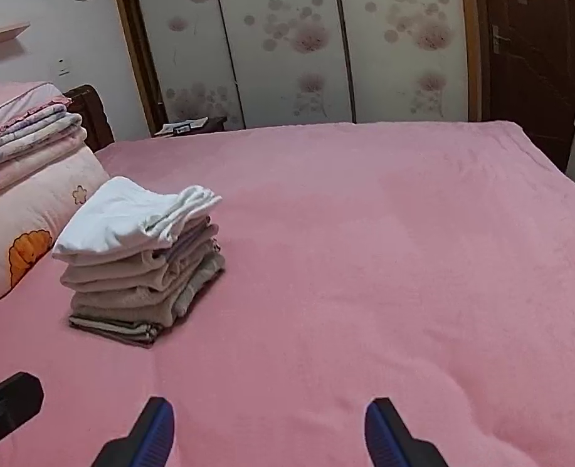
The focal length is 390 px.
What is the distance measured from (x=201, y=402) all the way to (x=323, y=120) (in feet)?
6.910

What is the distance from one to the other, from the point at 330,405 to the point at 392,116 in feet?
6.792

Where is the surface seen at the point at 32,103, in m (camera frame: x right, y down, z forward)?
(-0.735, -0.425, 0.914)

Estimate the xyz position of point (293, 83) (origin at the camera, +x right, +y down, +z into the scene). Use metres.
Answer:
(0.046, -0.933, 2.240)

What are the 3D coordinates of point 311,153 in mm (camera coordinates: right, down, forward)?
(84, -278, 1301)

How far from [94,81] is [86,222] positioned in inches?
71.41

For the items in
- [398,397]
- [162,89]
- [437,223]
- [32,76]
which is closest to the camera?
[398,397]

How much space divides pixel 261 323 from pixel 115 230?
278 millimetres

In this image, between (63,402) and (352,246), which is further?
(352,246)

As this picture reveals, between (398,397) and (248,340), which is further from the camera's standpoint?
(248,340)

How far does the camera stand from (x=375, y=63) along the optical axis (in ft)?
6.749

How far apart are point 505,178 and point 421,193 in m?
0.283

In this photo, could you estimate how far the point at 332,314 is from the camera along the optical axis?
592 mm

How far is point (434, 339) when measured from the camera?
0.515 m

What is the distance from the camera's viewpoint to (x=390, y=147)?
4.110 feet

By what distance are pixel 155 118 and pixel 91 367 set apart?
7.634 feet

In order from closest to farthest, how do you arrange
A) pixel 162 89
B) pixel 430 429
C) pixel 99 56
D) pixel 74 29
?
pixel 430 429, pixel 74 29, pixel 99 56, pixel 162 89

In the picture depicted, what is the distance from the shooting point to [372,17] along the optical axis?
190.9 cm

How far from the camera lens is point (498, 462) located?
33.1 centimetres

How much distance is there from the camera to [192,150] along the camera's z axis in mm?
1579

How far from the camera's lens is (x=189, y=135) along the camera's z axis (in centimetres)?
198.4

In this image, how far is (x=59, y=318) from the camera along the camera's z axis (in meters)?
0.689
